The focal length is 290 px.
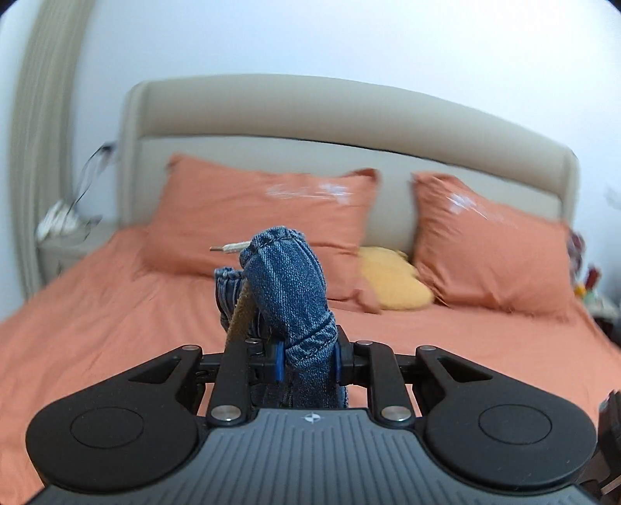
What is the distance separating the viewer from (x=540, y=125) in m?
0.890

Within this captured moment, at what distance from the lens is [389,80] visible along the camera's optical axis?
91.5cm

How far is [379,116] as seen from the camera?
87.3cm

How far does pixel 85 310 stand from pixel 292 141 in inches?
32.55

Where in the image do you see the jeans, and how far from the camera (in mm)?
(289, 288), 119 mm

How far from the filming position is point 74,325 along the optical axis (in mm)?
454

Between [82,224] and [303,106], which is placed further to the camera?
[82,224]

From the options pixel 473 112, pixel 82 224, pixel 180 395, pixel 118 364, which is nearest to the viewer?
pixel 180 395

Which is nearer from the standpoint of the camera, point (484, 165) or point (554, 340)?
point (554, 340)

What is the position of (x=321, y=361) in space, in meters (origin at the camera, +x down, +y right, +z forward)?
(0.043, 0.003, 0.116)

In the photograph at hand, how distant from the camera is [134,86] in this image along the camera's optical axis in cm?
95.2

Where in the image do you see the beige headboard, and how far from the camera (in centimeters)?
(330,113), 89.1 centimeters

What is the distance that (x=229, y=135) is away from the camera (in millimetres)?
963

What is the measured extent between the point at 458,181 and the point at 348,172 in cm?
38.2

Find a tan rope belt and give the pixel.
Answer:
(239, 311)

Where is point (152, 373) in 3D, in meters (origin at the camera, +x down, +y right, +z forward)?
(0.036, -0.051, 0.075)

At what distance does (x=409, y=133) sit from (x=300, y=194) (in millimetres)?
464

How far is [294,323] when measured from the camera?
0.386ft

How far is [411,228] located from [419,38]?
31.04 inches

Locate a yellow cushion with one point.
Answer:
(392,284)

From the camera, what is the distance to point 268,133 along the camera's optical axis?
3.104 ft
